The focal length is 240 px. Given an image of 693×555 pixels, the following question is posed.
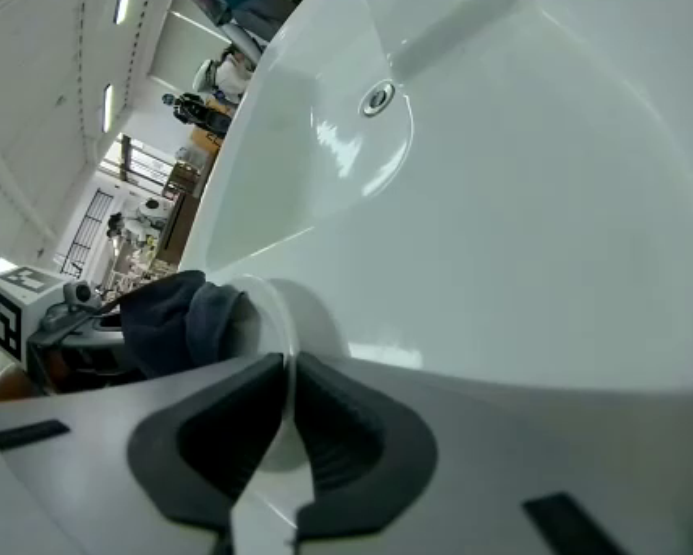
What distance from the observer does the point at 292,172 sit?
1.374 ft

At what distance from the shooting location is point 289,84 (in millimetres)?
484

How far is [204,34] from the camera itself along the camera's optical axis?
2.744m

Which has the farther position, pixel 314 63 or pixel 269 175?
pixel 314 63

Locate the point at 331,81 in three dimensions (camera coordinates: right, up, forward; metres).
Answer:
(-0.014, 0.447, 0.455)

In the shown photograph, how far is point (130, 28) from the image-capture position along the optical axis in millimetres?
1747

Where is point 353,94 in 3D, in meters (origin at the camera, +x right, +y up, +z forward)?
(0.030, 0.340, 0.388)

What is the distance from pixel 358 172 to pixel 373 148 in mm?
41

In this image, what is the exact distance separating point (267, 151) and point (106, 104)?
4927 millimetres

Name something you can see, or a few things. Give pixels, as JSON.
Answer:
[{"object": "cloth", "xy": [174, 316]}, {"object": "plate", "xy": [277, 335]}]

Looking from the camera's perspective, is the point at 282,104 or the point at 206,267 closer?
the point at 206,267

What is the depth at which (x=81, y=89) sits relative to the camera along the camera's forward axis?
5.193 ft

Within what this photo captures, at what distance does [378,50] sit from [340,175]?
0.902ft

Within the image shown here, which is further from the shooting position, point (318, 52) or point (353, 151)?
point (318, 52)

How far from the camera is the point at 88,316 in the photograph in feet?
0.495

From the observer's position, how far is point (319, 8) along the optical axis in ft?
1.288

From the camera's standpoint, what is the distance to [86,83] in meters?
1.602

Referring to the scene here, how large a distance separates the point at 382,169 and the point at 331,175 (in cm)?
11.5
